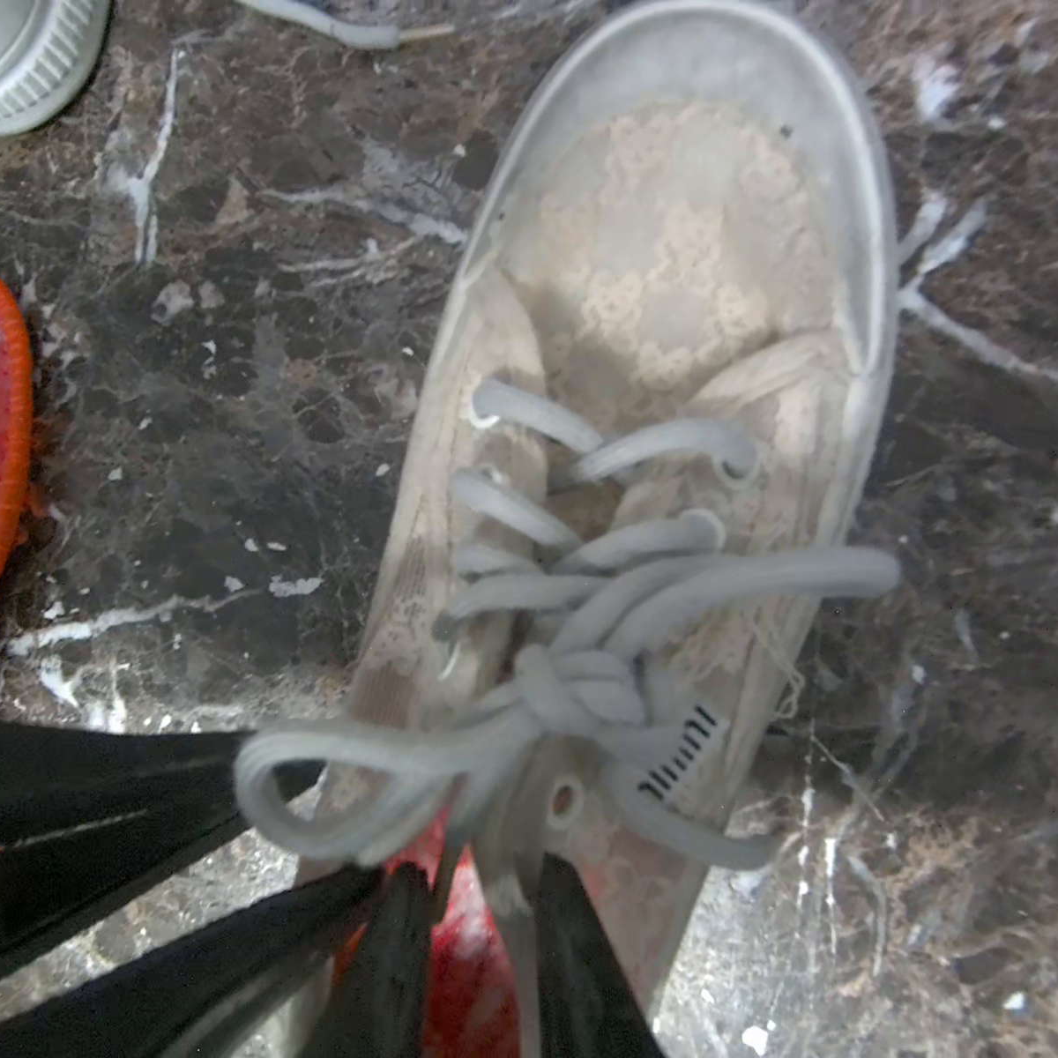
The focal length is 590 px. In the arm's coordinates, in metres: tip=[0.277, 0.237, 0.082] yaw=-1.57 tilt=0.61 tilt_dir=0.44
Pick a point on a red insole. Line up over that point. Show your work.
Red insole: at (469, 953)
Going straight down, the gripper lands at: (485, 872)
Offset right in the image ≈ -0.004 m
Offset up in the image ≈ -0.015 m
Image right, in the arm's axes = (cos(yaw), sin(yaw)) = (cos(-1.57), sin(-1.57)) = (0.001, -1.000)
Image up, in the arm's axes = (-sin(yaw), cos(yaw)) = (1.000, 0.001)
Move = offset right * image right + offset up * image up = -0.004 * (0.001, -1.000) + (-0.015) * (1.000, 0.001) = (-0.015, 0.004) m
Goal = tip + move = (0.277, 0.237) + (-0.015, 0.004) = (0.262, 0.241) m
Length of the move = sqrt((-0.015)^2 + 0.004^2) = 0.016 m
Lined up before moving (within 0.02 m)? 0.016 < 0.02, so yes
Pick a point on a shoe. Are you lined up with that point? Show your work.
Shoe: at (664, 300)
Going straight down, the gripper lands at: (485, 872)
Offset right in the image ≈ 0.030 m
Offset up in the image ≈ 0.101 m
Image right, in the arm's axes = (cos(yaw), sin(yaw)) = (cos(-1.57), sin(-1.57)) = (0.001, -1.000)
Image up, in the arm's axes = (-sin(yaw), cos(yaw)) = (1.000, 0.001)
Move = offset right * image right + offset up * image up = 0.030 * (0.001, -1.000) + 0.101 * (1.000, 0.001) = (0.101, -0.030) m
Goal = tip + move = (0.277, 0.237) + (0.101, -0.030) = (0.378, 0.207) m
Length of the move = sqrt(0.101^2 + (-0.030)^2) = 0.105 m
Lined up (within 0.02 m)? 0.105 >= 0.02, so no
